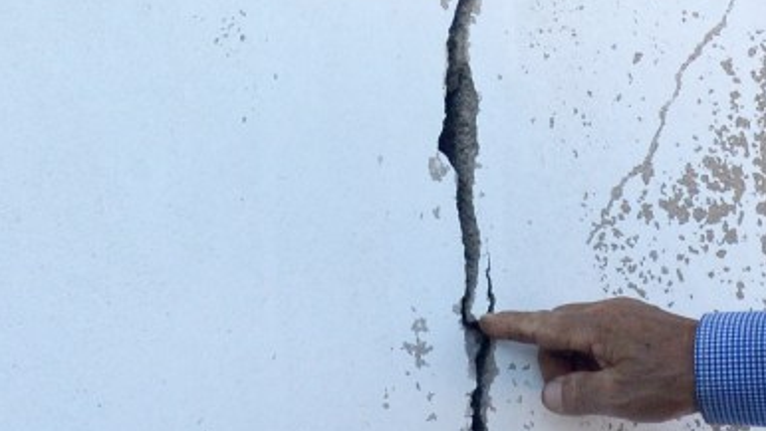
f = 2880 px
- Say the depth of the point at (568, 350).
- about 222.7 centimetres
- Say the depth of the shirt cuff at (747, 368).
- about 215.0 centimetres
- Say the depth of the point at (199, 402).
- about 213.3 centimetres
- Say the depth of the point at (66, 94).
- about 211.1 centimetres
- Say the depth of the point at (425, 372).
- about 222.7 centimetres
